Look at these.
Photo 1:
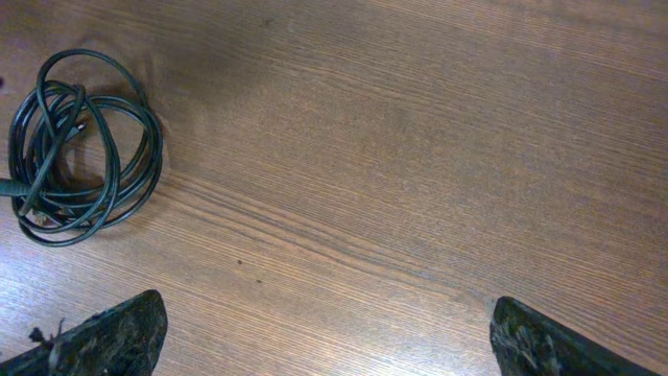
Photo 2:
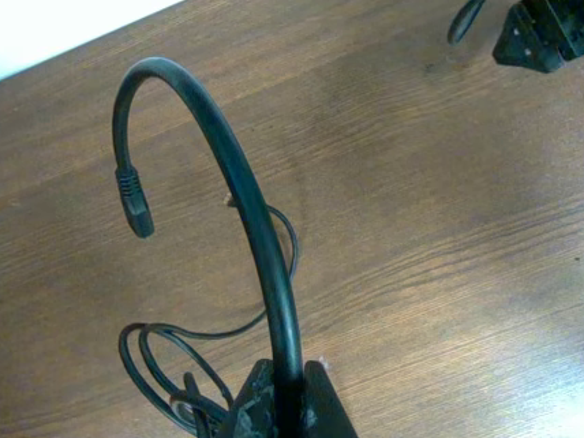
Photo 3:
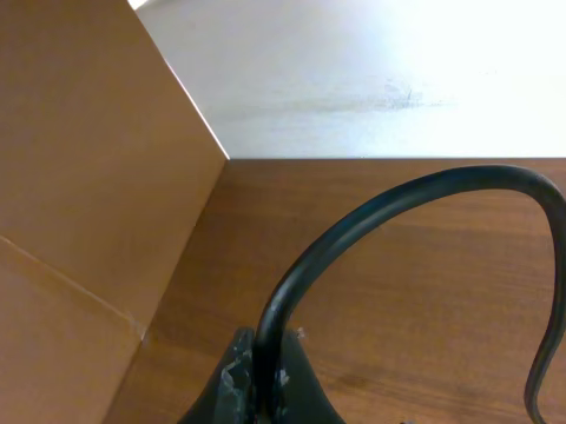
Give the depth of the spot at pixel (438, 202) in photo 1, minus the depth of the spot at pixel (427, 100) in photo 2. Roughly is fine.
-15 cm
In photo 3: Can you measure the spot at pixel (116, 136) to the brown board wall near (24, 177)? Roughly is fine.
16 cm
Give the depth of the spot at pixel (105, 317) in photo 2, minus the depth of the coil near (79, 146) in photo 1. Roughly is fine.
15 cm
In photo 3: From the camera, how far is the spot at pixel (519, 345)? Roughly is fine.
49 cm
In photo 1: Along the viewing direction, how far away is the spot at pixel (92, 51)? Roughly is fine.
33 cm
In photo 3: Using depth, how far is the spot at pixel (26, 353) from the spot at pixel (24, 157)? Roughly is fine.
26 cm
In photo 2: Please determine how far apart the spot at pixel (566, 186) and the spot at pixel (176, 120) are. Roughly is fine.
43 cm
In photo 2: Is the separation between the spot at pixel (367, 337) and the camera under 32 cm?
no
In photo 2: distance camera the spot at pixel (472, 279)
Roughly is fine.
45 cm
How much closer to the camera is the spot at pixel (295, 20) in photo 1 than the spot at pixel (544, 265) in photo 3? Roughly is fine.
17 cm
